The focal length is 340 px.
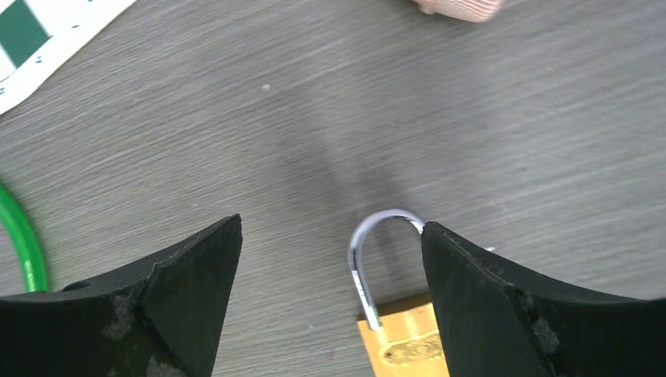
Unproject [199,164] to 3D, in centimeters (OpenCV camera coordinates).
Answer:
(-9.0, -1.7, 22.5)

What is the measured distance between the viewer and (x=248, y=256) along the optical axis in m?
0.225

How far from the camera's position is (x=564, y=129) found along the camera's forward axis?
19.1 centimetres

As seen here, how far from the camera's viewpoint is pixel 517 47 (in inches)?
7.54

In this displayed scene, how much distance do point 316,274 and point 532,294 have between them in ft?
0.535

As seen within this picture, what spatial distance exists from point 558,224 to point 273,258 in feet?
0.570

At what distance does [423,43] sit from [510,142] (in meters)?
0.077

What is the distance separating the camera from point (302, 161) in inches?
8.46

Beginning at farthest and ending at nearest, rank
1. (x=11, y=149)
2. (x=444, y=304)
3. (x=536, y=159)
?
(x=11, y=149) → (x=536, y=159) → (x=444, y=304)

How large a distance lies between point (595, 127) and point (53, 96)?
351mm

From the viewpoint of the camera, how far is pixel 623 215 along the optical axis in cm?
19.0

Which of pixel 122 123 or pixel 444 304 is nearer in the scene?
pixel 444 304

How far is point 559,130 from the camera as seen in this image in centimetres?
19.2

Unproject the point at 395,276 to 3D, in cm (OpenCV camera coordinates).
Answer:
(3.8, 5.4, 21.2)

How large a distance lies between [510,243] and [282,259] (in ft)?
0.463

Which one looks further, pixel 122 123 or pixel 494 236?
pixel 122 123

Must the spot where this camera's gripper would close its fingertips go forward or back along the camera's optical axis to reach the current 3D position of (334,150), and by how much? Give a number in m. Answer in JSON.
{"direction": "forward", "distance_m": 0.062}

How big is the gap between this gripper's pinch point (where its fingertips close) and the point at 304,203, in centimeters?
7.0

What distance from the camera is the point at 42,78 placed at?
0.237 metres

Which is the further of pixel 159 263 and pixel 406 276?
pixel 406 276

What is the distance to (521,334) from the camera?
0.070 metres

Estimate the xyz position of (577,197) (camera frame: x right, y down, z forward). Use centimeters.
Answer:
(13.9, 0.5, 19.3)

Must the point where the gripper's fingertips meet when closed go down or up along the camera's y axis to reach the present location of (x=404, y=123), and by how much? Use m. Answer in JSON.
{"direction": "up", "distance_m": 0.056}

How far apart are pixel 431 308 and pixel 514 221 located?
70 mm

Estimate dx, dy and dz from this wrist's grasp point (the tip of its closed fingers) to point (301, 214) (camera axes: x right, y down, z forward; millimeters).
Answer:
(-18, -1, 68)

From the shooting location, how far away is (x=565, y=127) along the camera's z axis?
19.1cm

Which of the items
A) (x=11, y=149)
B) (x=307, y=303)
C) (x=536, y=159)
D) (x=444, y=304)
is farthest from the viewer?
(x=11, y=149)
